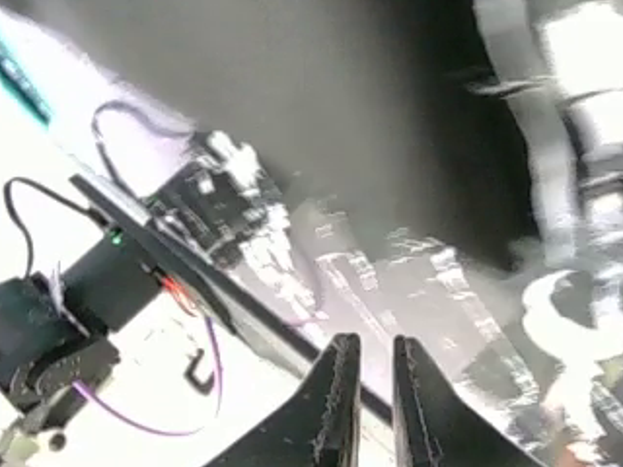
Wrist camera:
Query: Out of point (378, 12) and point (322, 141), which one is the farther away?
(1) point (378, 12)
(2) point (322, 141)
Result: 2
Query: Point (590, 170) or point (96, 148): which one is nearer the camera?
(1) point (590, 170)
(2) point (96, 148)
Result: 1
Query: How far is it from point (96, 148) over to point (322, 141)?
(1) 65.0 cm
(2) 31.1 cm
Result: 2
